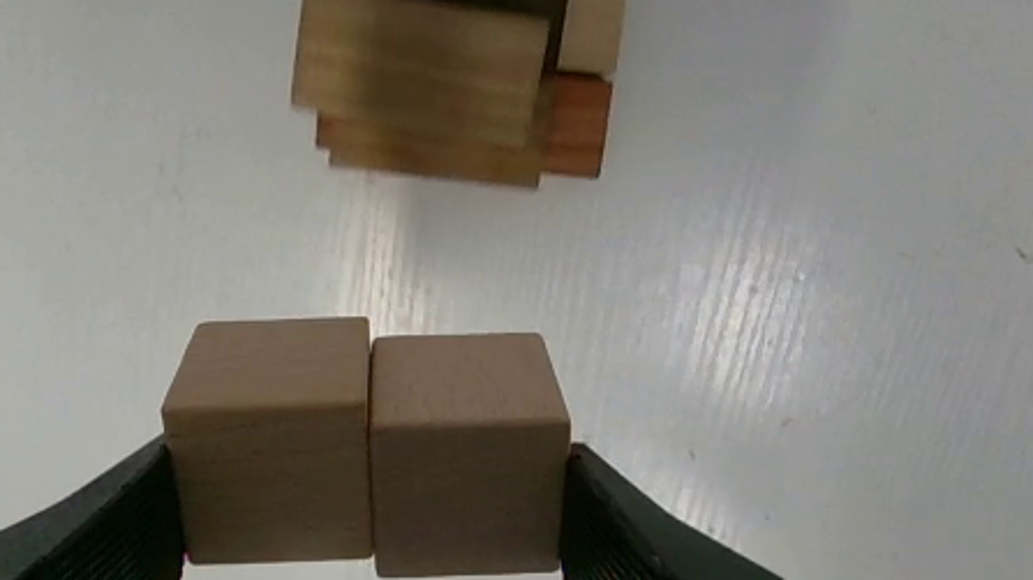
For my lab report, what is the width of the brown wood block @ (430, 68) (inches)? The real width of the brown wood block @ (430, 68) is roughly 1.1 in.
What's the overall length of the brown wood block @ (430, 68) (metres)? The overall length of the brown wood block @ (430, 68) works out to 0.059 m.
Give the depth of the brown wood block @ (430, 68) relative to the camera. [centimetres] Seen from the camera, the brown wood block @ (430, 68) lies at a depth of 21.5 cm.
